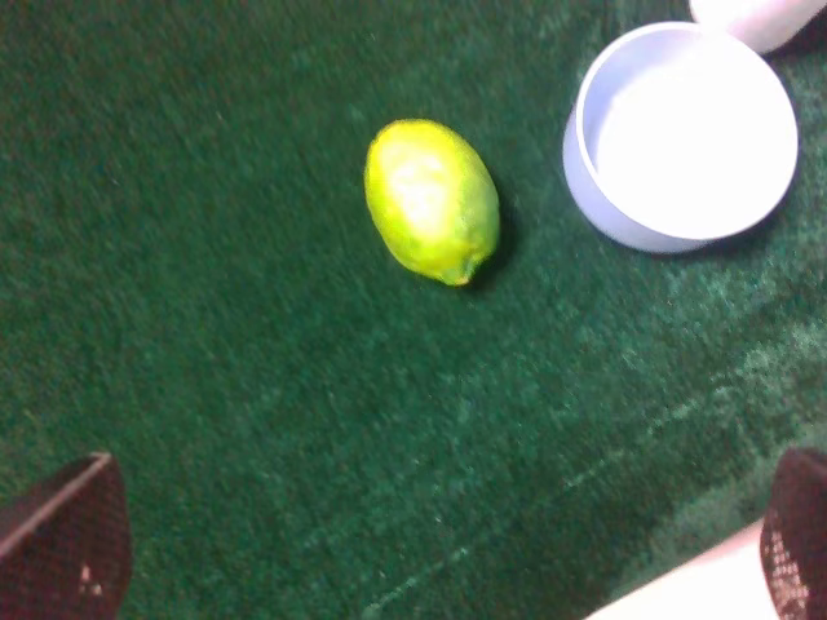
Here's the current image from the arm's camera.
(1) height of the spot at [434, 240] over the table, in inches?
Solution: ~2in.
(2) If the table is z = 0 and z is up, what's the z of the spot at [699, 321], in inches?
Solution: ~0in.
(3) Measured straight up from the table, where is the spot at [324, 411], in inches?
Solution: ~0in.
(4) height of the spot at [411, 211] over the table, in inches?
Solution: ~2in.
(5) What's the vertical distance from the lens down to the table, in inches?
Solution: ~16in.
